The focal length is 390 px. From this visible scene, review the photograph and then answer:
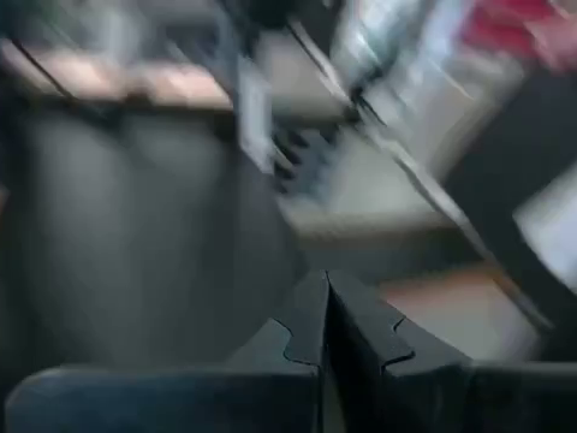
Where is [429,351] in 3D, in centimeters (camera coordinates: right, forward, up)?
(2.3, 6.1, -2.2)

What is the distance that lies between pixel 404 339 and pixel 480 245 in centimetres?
234.3

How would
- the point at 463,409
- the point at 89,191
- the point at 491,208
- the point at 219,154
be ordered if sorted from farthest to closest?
the point at 491,208, the point at 219,154, the point at 89,191, the point at 463,409

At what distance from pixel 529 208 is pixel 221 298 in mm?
1949

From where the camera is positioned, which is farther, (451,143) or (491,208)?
(451,143)

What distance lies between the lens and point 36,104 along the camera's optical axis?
60.5 centimetres

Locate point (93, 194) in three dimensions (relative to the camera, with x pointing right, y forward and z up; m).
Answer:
(-0.255, 0.510, 0.029)

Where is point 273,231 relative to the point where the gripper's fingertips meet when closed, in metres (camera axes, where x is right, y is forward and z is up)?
(-0.032, 0.433, -0.001)

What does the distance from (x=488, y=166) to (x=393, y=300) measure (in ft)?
3.464

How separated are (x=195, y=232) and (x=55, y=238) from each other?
15.7 cm

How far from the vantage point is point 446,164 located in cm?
280.3

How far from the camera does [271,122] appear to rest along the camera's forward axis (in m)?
0.741

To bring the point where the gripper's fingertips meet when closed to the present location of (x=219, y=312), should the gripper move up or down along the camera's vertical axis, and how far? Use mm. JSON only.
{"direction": "down", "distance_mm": 85}

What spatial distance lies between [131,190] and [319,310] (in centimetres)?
51.1

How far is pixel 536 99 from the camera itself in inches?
76.15

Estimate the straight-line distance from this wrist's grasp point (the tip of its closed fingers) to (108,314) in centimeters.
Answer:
35.1

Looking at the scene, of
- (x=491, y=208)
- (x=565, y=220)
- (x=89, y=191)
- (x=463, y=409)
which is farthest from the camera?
(x=491, y=208)

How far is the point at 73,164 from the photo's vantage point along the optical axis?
54.5cm

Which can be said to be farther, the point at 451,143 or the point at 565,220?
the point at 451,143

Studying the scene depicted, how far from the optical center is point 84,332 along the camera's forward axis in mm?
372

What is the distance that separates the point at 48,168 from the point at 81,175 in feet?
0.135

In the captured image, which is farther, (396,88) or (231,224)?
(396,88)

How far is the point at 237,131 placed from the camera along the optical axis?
2.344 ft

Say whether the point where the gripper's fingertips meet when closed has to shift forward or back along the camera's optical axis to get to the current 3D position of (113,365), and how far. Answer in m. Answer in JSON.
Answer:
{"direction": "forward", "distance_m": 0.246}

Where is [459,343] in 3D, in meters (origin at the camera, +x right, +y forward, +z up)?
(0.713, 1.600, -0.528)

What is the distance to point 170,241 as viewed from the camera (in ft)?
1.583

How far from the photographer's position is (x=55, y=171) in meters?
0.525
